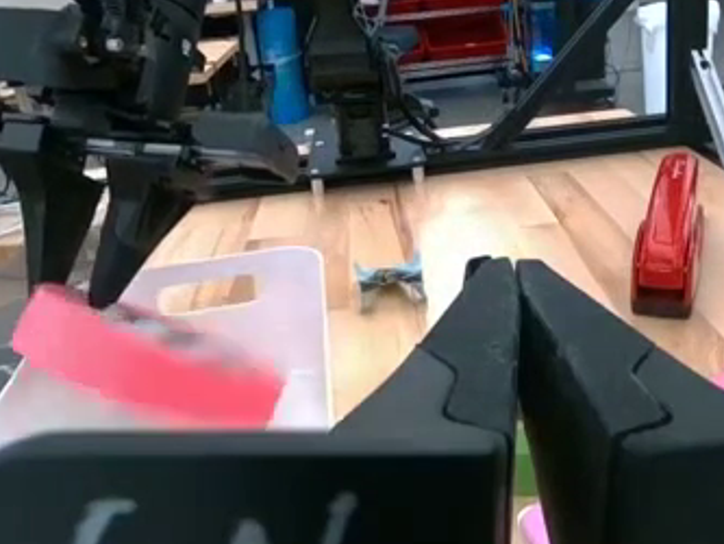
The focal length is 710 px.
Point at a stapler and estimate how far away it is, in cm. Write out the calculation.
Position in the image: (672, 225)
Opposite edges: (638, 232), (701, 238)
Apparent size = √((701 − 638)² + (238 − 232)²) = 63 px
Actual size ≈ 4.3 cm
Depth = focal length × actual size ÷ apparent size = 710 × 4.3 ÷ 63 = 48.5 cm
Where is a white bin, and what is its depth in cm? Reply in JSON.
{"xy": [270, 327], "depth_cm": 41.6}
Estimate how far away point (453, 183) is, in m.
0.732
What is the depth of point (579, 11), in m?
3.793
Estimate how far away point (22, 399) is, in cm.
30.1
